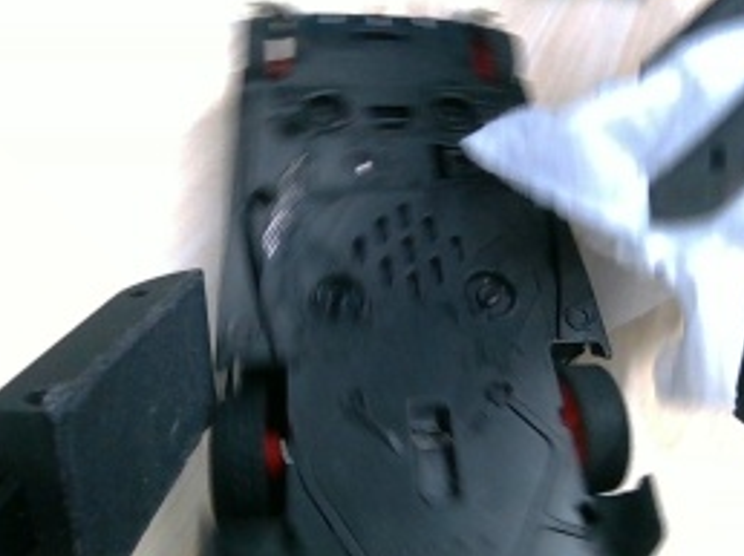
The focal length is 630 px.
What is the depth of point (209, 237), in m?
0.15
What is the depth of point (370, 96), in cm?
12.7
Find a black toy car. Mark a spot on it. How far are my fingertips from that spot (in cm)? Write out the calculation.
Where the fingertips would meet: at (474, 300), depth ≈ 11.4 cm
Black toy car: at (419, 459), depth ≈ 8.4 cm
Ahead = object depth − fingertip depth = 8.4 − 11.4 = -3.0 cm
Right of the fingertips ≈ -1.0 cm
Down from the fingertips ≈ 1.9 cm
Distance = √(ahead² + right² + down²) = √((-3.0)² + (-1.0)² + 1.9²) = 3.7 cm
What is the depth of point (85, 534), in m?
0.06
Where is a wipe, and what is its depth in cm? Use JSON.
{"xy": [581, 154], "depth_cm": 10.0}
